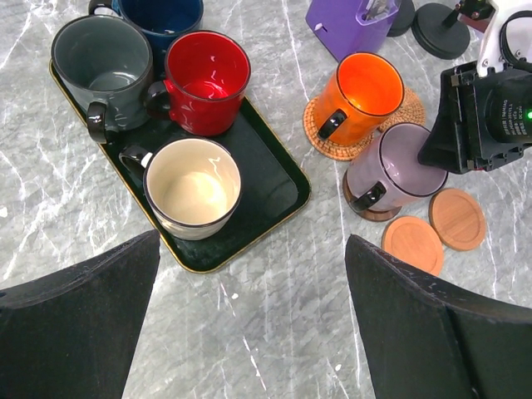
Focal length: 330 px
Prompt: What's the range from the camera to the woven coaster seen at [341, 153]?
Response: Roughly 443 millimeters from the viewpoint.

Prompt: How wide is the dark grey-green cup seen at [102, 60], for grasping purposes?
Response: It's about 88 millimeters across.

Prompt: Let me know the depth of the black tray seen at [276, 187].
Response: About 408 millimeters from the camera.

